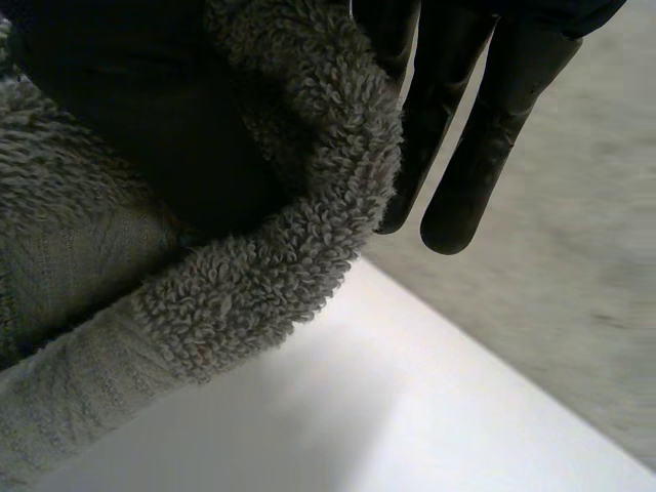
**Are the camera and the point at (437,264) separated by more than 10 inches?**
yes

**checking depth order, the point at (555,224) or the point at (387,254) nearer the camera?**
point at (555,224)

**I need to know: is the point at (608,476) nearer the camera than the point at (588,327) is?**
yes

